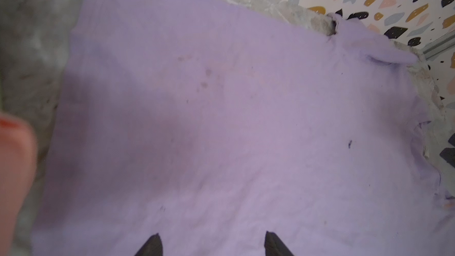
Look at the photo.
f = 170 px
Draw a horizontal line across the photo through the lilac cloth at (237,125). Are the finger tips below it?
Yes.
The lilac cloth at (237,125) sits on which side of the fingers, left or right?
Right.
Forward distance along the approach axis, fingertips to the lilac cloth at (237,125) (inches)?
6.4in.
